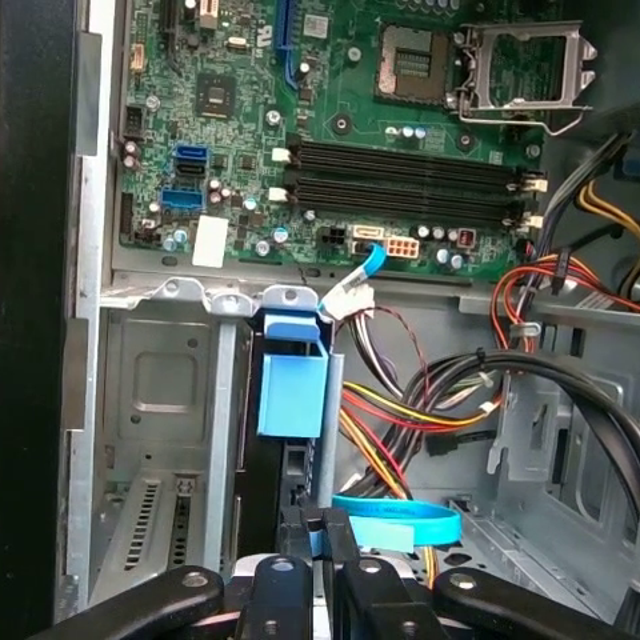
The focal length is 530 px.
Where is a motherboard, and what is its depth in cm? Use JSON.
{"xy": [296, 123], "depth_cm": 29.3}
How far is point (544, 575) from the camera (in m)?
0.263
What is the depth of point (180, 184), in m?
0.288
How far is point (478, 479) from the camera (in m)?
0.350
